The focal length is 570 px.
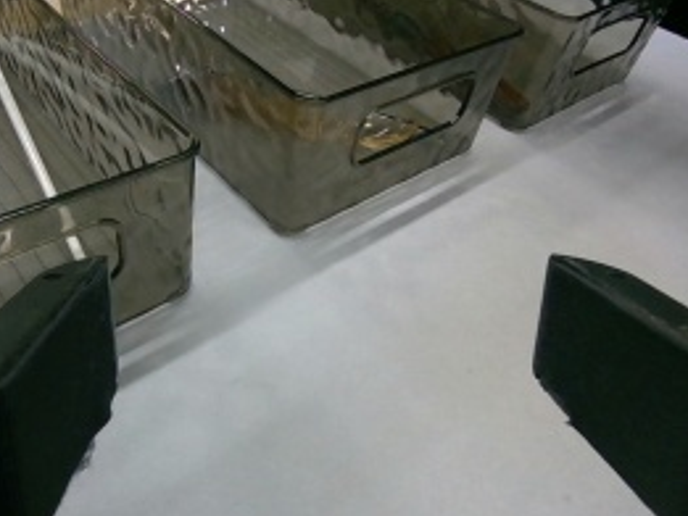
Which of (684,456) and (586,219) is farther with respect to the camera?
(586,219)

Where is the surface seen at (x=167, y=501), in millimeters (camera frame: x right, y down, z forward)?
(-58, 80, 183)

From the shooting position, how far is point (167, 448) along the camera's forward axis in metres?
0.195

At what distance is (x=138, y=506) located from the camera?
0.180 metres

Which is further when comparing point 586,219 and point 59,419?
point 586,219

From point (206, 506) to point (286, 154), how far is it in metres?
0.142

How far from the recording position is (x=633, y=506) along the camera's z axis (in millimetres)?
216

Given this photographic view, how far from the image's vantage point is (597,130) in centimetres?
40.2

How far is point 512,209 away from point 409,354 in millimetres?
123

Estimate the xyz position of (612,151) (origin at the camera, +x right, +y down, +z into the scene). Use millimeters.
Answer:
(171, -69, 386)

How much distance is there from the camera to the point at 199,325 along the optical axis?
23.3 cm

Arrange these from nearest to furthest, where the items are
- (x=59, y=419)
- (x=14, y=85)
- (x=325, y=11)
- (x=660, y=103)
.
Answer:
(x=59, y=419), (x=14, y=85), (x=325, y=11), (x=660, y=103)

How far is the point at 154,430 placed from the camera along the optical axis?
0.650 feet

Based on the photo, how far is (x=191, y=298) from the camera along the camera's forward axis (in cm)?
24.1

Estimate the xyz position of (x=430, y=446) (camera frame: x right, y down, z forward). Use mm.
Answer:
(31, 69, 216)

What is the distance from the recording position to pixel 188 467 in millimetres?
192

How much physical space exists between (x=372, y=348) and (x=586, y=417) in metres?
0.153

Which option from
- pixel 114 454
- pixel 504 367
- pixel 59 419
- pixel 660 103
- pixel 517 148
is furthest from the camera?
pixel 660 103

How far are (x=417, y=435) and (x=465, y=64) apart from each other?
174 millimetres

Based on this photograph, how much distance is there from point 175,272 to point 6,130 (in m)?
0.150

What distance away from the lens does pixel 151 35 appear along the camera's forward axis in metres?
0.290

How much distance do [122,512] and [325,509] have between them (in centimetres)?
6.6

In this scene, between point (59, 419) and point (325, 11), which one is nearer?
point (59, 419)
